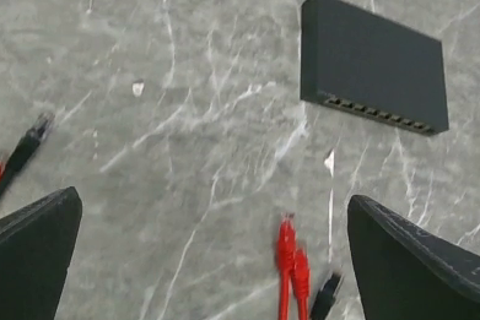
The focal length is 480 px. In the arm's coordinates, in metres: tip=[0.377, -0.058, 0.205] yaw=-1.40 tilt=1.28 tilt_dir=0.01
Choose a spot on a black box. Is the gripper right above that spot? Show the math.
Black box: at (370, 68)
Where the gripper would land: (84, 263)
Error right in the picture ≈ 0.226 m
Error up in the picture ≈ 0.185 m
Picture right, in the arm's axes = (cos(yaw), sin(yaw)) = (cos(-1.40), sin(-1.40)) = (0.170, -0.985)
Picture up, in the arm's axes = (-sin(yaw), cos(yaw)) = (0.985, 0.170)
Move = error right * picture right + error up * picture up = 0.226 * (0.170, -0.985) + 0.185 * (0.985, 0.170) = (0.221, -0.191) m
New position = tip + move = (0.377, -0.058) + (0.221, -0.191) = (0.598, -0.249) m
Length of the move = sqrt(0.221^2 + (-0.191)^2) = 0.292 m
Lined up (within 0.02 m)? 0.292 >= 0.02, so no
